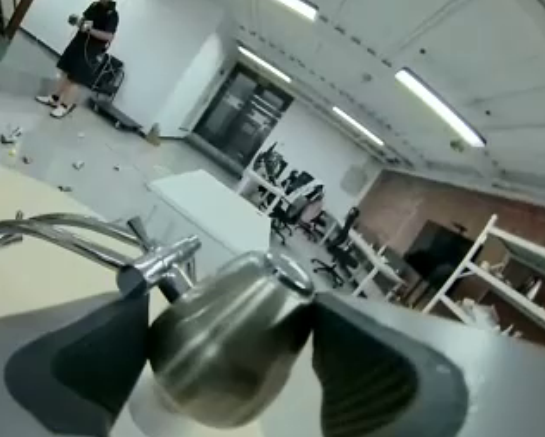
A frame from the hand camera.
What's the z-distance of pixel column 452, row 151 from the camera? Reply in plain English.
The estimated depth of pixel column 452, row 151 from the camera is 381.0 centimetres.
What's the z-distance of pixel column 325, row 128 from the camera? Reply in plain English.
The estimated depth of pixel column 325, row 128 from the camera is 491.2 centimetres.
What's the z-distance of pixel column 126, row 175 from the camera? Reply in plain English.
The estimated depth of pixel column 126, row 175 from the camera is 256.7 centimetres.
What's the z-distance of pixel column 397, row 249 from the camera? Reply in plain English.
The estimated depth of pixel column 397, row 249 from the camera is 448.9 centimetres.
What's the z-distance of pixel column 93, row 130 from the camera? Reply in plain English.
The estimated depth of pixel column 93, row 130 from the camera is 279.3 centimetres.
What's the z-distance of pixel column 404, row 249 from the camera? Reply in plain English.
The estimated depth of pixel column 404, row 249 from the camera is 432.9 centimetres.
